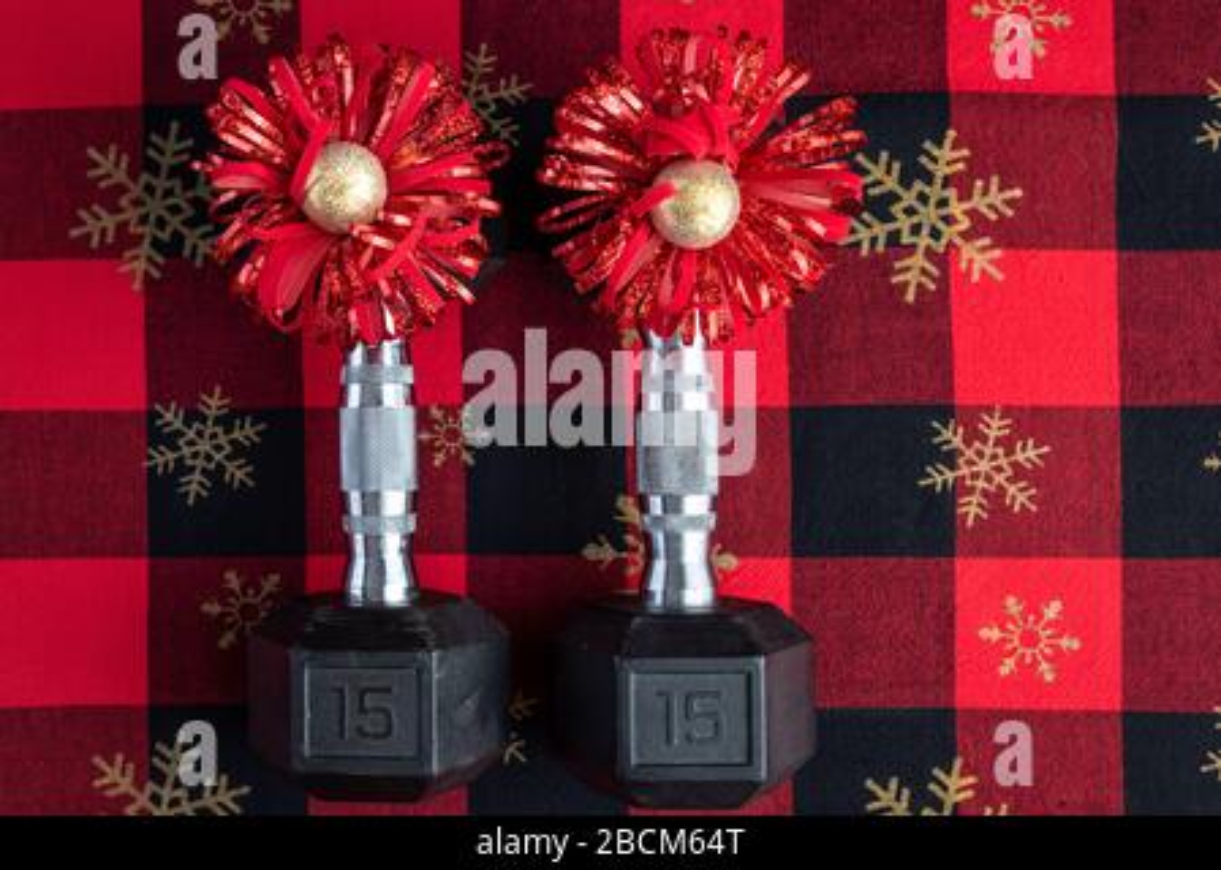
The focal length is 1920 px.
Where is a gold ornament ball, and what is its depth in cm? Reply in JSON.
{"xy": [344, 186], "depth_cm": 75.5}
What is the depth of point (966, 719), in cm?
84.8
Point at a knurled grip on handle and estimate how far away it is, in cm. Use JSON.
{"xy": [678, 471], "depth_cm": 79.0}
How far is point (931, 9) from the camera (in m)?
0.851
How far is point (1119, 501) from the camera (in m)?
0.847
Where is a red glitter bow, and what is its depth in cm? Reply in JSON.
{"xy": [700, 129], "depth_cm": 75.5}
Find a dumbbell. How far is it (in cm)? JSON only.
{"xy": [683, 637], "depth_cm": 78.2}
